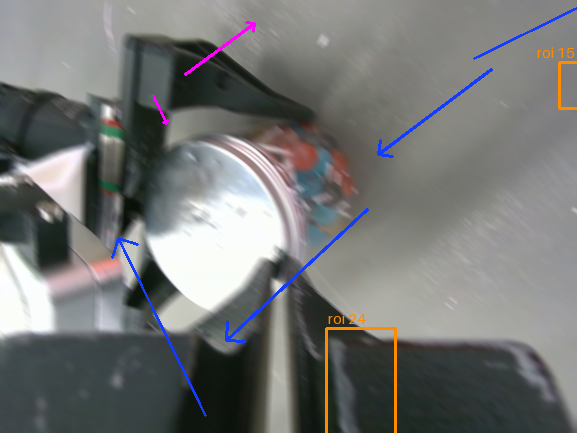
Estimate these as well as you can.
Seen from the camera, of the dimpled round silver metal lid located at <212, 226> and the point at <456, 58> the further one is the point at <456, 58>.
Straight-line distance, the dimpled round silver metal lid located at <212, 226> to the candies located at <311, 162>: 0.068 m.
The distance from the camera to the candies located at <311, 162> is 0.194 m.
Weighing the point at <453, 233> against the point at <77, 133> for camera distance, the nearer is the point at <77, 133>.
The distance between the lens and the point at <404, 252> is 0.230 m.
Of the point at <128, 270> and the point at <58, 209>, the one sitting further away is the point at <128, 270>.
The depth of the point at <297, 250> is 0.153 m.
